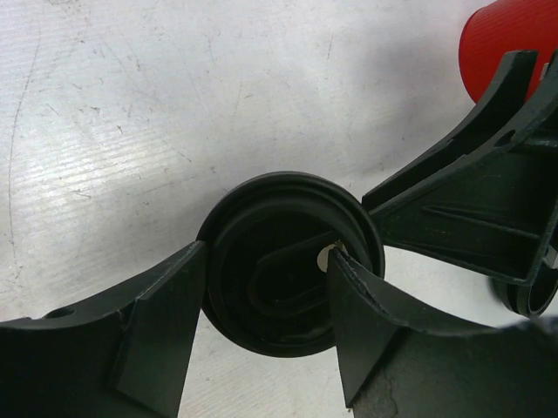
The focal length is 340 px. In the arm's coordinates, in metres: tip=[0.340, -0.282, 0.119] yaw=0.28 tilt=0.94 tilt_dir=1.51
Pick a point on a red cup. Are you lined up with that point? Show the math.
Red cup: at (508, 25)
Spot straight below the gripper: (262, 251)
Offset right in the picture ≈ 0.237 m
Offset up in the picture ≈ 0.174 m
Picture right, in the arm's axes = (cos(yaw), sin(yaw)) = (cos(0.28), sin(0.28)) = (0.961, 0.276)
Picture up, in the arm's axes = (-sin(yaw), cos(yaw)) = (-0.276, 0.961)
Move = offset right * picture right + offset up * picture up = 0.237 * (0.961, 0.276) + 0.174 * (-0.276, 0.961) = (0.180, 0.233) m
Target = tip + move = (0.340, -0.282) + (0.180, 0.233) = (0.520, -0.049) m
Length of the move = sqrt(0.180^2 + 0.233^2) = 0.294 m
Lined up (within 0.02 m)? 0.294 >= 0.02, so no
